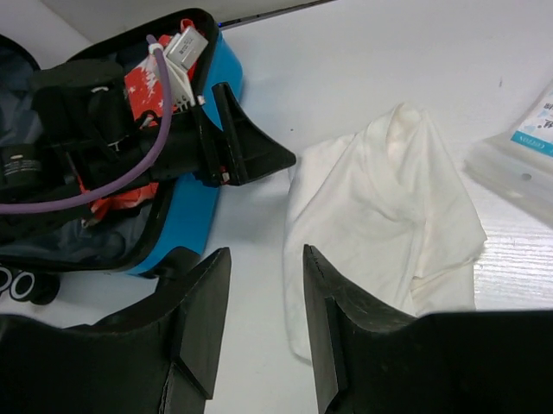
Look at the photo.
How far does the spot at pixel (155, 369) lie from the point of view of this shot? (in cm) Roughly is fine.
6 centimetres or so.
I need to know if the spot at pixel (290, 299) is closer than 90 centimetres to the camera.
Yes
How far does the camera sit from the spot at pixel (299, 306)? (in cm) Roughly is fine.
It's about 38 centimetres away.
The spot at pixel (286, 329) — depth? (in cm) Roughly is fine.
Looks like 38 centimetres.
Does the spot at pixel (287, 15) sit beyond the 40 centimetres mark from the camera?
Yes
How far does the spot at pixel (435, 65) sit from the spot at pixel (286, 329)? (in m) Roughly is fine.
It's about 0.37 metres.
